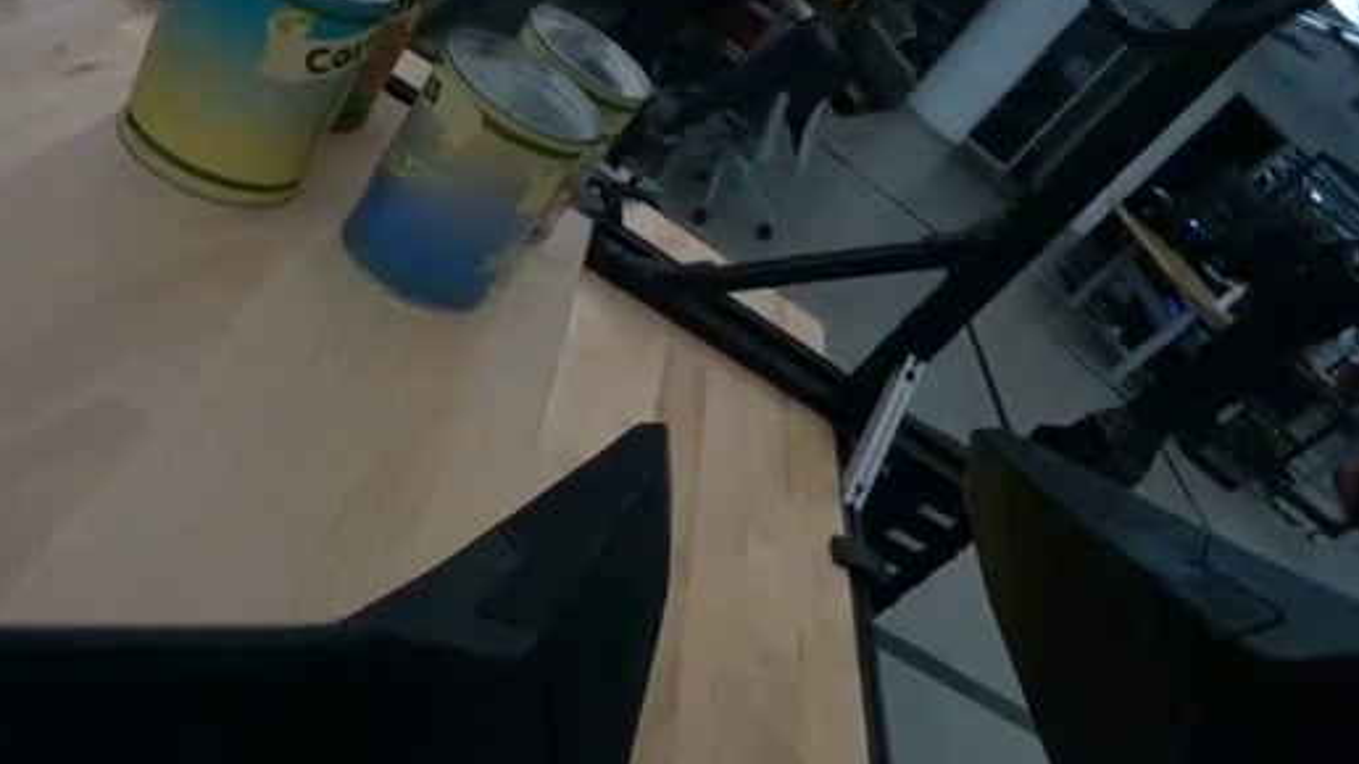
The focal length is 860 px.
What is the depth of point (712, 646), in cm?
52.5
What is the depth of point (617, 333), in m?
0.707
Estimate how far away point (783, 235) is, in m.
3.204
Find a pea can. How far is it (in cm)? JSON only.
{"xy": [499, 133], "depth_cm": 31.8}
